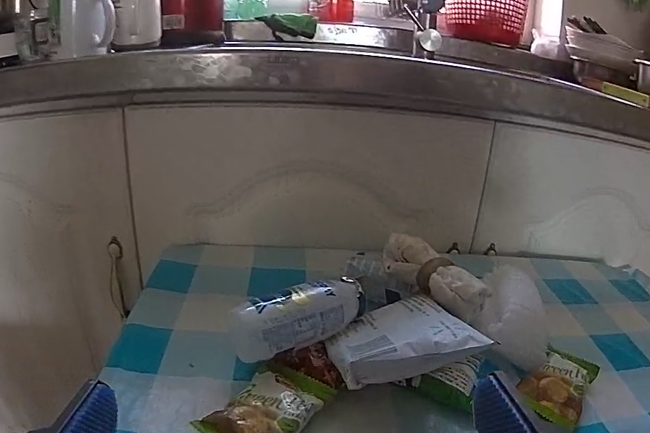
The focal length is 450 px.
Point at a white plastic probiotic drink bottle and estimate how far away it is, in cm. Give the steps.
Pixel: (306, 313)
Endpoints: (232, 337), (363, 295)
Span in pixels = √((363 - 232)² + (337 - 295)²) = 138 px
True span ≈ 9.7 cm
Depth = focal length · true span / span in pixels = 450 · 9.7 / 138 = 31.6 cm
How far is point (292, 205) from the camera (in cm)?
48.4
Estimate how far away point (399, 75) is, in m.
0.398
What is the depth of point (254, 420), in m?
0.251
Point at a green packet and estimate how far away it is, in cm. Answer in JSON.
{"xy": [552, 392], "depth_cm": 27.7}
